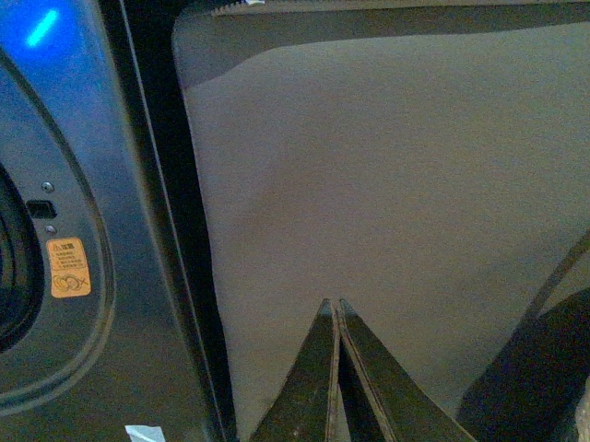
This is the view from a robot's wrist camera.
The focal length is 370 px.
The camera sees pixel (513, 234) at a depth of 30.1 centimetres.
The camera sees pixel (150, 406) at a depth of 40.9 centimetres.
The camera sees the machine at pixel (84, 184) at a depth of 27.0 centimetres.
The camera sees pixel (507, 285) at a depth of 33.1 centimetres.
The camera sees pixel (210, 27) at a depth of 22.9 centimetres.
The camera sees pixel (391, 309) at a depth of 34.6 centimetres.
